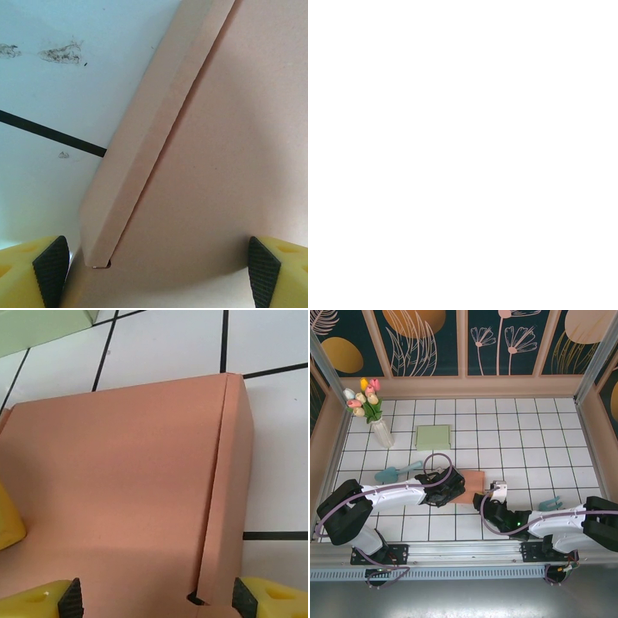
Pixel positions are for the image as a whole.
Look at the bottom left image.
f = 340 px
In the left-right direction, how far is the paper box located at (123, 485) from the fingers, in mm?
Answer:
left 13
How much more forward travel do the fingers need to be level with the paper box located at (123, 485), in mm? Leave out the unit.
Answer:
64
